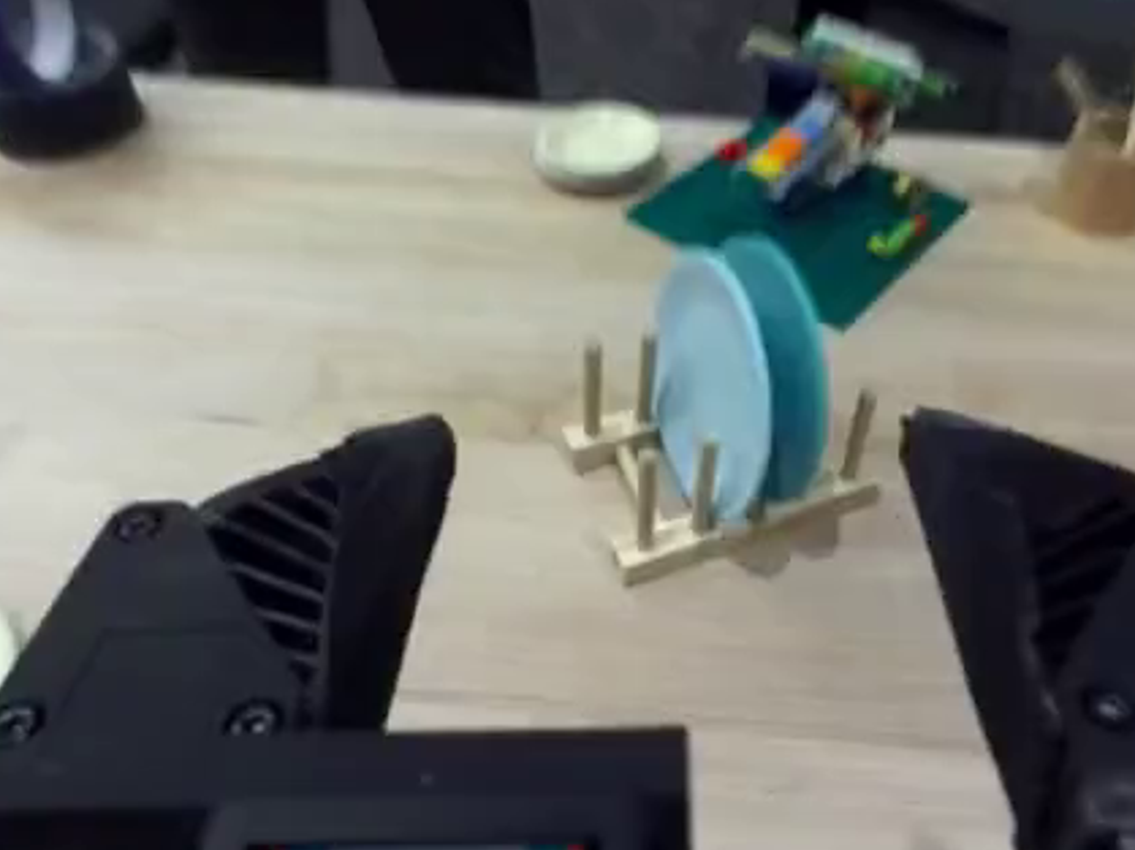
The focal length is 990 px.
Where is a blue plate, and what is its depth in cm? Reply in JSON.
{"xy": [758, 259], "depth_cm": 40.8}
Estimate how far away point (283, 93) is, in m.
0.71
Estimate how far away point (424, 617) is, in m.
0.41
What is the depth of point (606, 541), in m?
0.44
